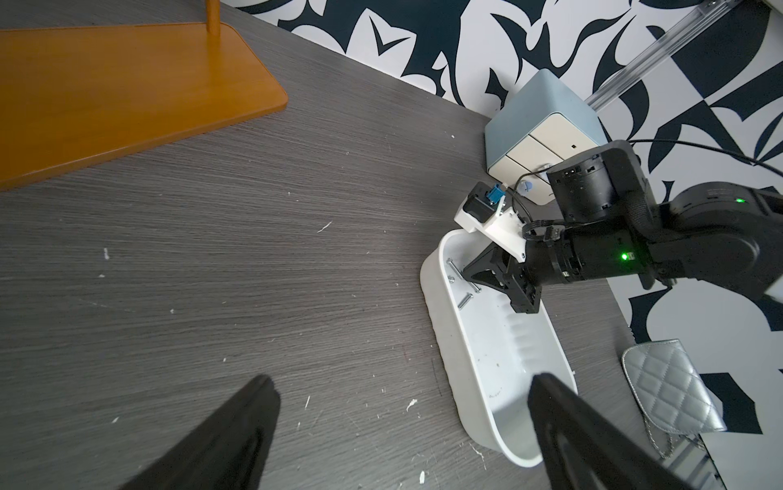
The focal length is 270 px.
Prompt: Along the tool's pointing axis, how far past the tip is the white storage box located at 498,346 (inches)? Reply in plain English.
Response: The approach-axis offset between the TCP and the white storage box located at 498,346 is 8.8 inches.

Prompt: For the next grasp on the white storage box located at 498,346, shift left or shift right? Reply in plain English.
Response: For alignment with the white storage box located at 498,346, the direction of travel is right.

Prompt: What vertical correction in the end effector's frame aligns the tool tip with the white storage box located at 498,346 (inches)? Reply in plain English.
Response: The up/down offset of the white storage box located at 498,346 from the tool axis, in the gripper's own frame, is 8.7 inches down.

